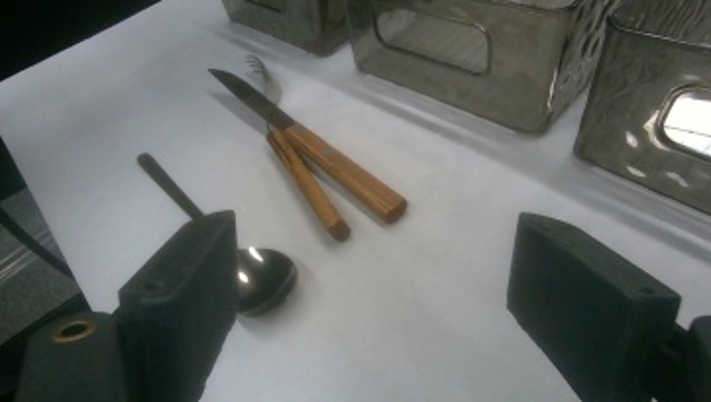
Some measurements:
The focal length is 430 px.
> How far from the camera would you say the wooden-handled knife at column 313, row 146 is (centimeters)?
26.0cm
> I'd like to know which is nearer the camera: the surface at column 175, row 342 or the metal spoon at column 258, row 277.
The surface at column 175, row 342
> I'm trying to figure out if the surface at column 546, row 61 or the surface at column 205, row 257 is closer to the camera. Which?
The surface at column 205, row 257
